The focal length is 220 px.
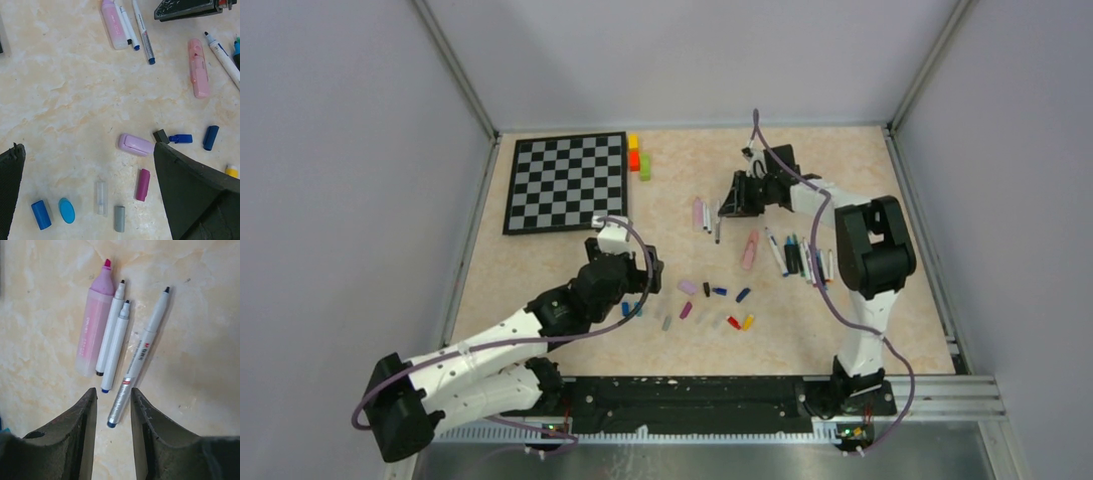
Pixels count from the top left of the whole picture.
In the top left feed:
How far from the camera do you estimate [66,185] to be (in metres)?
0.274

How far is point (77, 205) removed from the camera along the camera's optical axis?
0.892 feet

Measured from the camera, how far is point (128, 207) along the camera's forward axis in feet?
0.958

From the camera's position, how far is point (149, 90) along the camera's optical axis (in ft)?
1.146

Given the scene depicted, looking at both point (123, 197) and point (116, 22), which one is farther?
point (116, 22)

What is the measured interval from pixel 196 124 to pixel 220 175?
273 mm

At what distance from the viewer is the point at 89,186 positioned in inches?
11.12

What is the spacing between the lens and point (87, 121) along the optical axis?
30.5cm

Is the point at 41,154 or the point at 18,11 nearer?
the point at 41,154

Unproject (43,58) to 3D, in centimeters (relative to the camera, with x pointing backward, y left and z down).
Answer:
(-30.8, 11.4, -9.1)

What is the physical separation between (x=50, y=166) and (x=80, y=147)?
0.047 metres

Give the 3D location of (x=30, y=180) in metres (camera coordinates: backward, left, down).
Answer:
(-0.261, 0.113, 0.077)

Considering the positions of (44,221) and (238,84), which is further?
(238,84)

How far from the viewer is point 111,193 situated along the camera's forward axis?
0.290 meters

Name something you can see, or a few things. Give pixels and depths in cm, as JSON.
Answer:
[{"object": "loose pen caps", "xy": [119, 218], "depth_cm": 27.6}, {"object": "wider rounded lilac cap", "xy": [136, 144], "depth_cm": 30.1}]

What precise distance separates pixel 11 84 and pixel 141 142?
198 millimetres

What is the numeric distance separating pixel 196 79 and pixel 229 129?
9.8cm

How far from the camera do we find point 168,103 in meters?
0.354
